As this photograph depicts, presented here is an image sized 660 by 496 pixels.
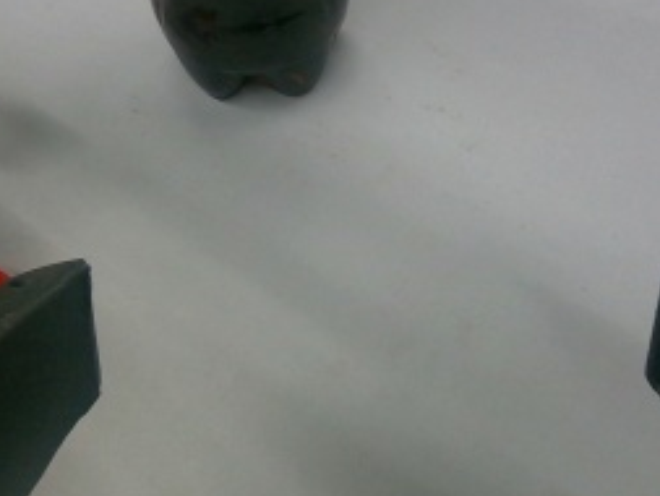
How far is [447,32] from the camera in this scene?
19.6 cm

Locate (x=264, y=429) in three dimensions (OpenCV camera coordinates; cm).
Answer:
(-1.5, 4.3, 13.4)

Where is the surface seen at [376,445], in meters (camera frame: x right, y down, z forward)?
(0.011, 0.045, 0.131)

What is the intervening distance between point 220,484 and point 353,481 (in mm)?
30

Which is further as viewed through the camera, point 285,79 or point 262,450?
point 285,79

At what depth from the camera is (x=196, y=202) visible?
0.167 m

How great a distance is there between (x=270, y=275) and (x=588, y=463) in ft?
0.289

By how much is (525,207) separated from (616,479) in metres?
0.072

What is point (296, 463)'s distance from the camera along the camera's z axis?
0.428ft

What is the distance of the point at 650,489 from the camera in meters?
0.124

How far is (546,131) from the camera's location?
17.3 cm

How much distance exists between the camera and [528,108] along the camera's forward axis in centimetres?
17.8

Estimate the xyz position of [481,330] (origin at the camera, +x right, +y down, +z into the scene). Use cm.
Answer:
(3.8, 2.1, 14.3)

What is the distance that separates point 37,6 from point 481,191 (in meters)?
0.183

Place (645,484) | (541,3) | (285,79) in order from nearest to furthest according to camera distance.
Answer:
1. (645,484)
2. (285,79)
3. (541,3)

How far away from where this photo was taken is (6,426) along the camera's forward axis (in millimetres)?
67

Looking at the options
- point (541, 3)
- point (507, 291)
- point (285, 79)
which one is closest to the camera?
point (507, 291)

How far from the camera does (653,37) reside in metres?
0.190

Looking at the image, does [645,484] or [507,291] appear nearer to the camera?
[645,484]

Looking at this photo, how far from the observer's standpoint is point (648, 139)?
0.169m

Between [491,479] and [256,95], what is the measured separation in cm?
13.2

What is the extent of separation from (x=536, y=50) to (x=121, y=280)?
15.1 cm
